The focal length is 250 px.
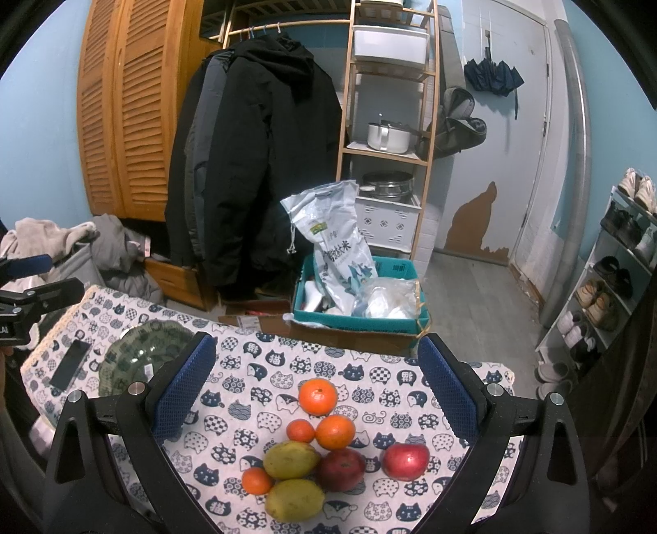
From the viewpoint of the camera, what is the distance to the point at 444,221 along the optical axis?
5.074 ft

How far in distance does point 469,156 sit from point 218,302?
1661 millimetres

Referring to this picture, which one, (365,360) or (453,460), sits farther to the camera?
(365,360)

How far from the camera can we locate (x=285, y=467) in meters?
0.262

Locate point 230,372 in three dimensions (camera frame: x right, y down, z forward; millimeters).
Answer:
(-160, 197, 420)

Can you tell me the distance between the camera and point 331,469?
26.4cm

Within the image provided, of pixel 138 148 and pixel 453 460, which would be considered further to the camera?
pixel 138 148

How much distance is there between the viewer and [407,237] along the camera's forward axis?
2.667 feet

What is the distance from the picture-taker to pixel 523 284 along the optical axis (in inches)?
52.99

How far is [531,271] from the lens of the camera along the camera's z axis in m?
1.317

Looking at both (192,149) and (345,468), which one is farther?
(192,149)

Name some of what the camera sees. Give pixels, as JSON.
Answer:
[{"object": "shoe rack", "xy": [612, 279]}, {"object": "black phone", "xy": [70, 366]}]

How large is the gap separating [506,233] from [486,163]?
550 millimetres

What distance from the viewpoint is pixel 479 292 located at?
1.314 m

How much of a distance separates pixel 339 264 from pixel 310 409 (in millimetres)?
382

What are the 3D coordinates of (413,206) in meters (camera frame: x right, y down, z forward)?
(0.303, -0.186, 0.747)

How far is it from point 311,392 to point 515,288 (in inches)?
65.86

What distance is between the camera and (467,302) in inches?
48.85
